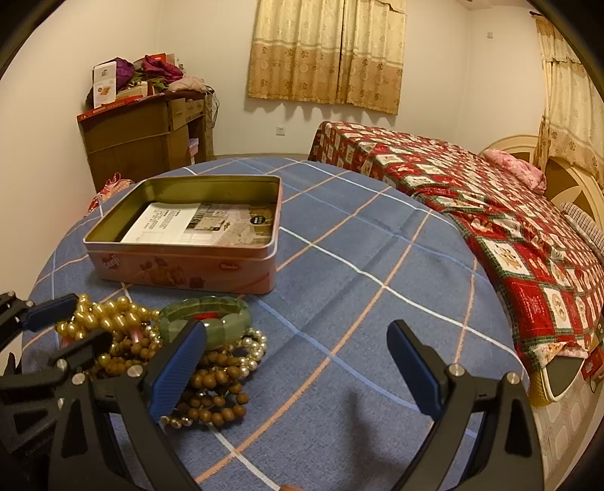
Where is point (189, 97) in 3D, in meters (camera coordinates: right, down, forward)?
(-0.683, -1.034, 1.117)

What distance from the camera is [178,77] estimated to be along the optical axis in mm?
1068

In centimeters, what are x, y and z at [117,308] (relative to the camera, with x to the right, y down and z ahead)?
(-12.4, 3.6, 12.5)

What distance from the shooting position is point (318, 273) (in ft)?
0.709

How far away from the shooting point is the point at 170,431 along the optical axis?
0.095 m

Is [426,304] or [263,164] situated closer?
[426,304]

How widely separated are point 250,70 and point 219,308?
2.262 meters

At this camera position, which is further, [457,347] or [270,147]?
[270,147]

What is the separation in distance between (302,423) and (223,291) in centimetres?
12.3

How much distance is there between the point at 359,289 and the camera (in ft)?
0.665

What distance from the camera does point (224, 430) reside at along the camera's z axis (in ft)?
0.337

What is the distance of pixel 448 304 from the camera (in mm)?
186

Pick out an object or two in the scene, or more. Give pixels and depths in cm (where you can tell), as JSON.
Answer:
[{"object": "bed", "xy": [472, 196], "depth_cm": 41.4}, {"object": "brown cabinet", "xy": [140, 140], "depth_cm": 88.9}, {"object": "brown wooden bead strands", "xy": [211, 393]}, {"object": "blue checked tablecloth", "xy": [359, 302], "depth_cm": 19.1}, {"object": "open pink tin box", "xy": [185, 270], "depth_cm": 17.4}, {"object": "green jade bracelet", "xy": [208, 323]}]

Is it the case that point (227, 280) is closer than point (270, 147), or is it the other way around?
point (227, 280)

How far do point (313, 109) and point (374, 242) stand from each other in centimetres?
220.1

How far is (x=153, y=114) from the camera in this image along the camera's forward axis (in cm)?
82.3

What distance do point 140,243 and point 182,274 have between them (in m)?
0.045

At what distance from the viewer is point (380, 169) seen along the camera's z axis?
0.630 metres
